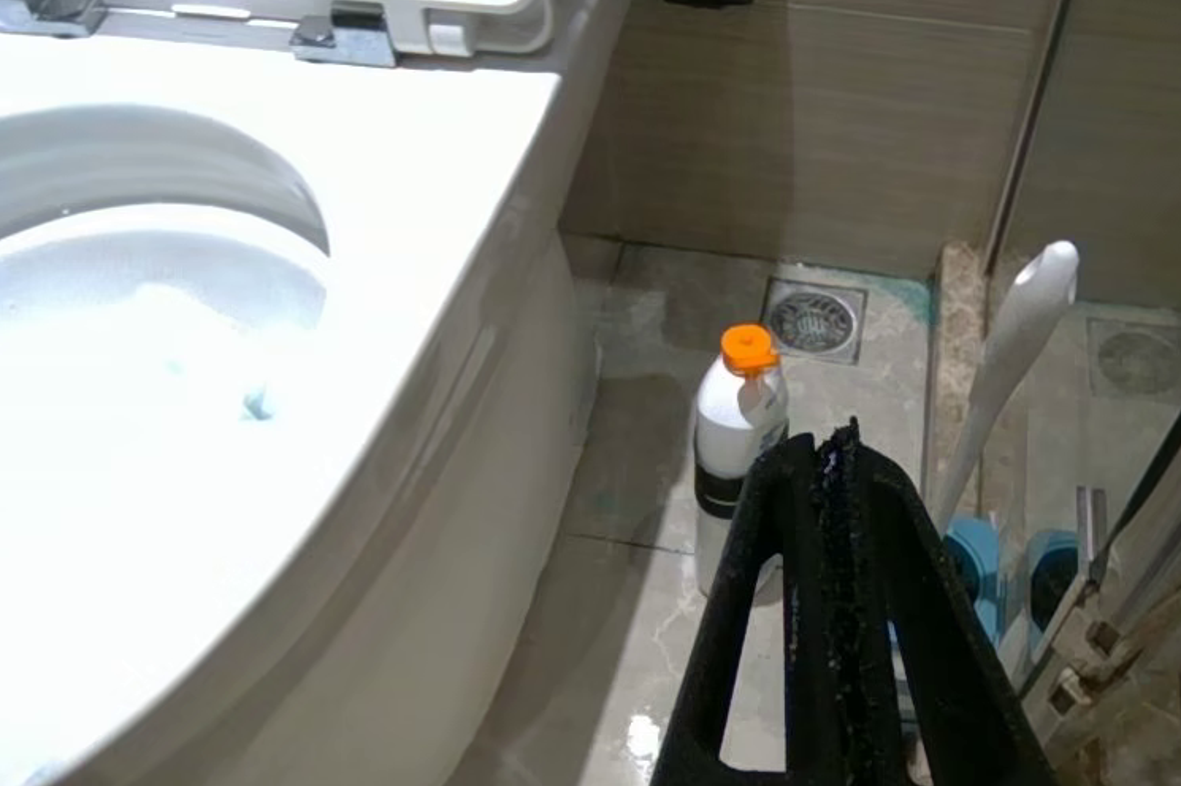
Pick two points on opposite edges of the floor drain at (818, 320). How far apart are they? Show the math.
Physical span ≈ 9.0 cm
Edge pixels: (765, 314), (858, 326)
Span in the image = √((858 − 765)² + (326 − 314)²) = 94 px
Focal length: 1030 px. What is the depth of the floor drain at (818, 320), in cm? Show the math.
Distance from the camera = focal length × physical span / span in the image = 1030 × 9.0 / 94 = 98.6 cm
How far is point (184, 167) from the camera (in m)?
0.553
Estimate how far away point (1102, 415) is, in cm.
46.0
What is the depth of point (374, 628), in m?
0.620
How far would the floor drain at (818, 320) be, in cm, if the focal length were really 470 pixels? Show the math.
Distance from the camera = focal length × physical span / span in the image = 470 × 9.0 / 94 = 45.0 cm
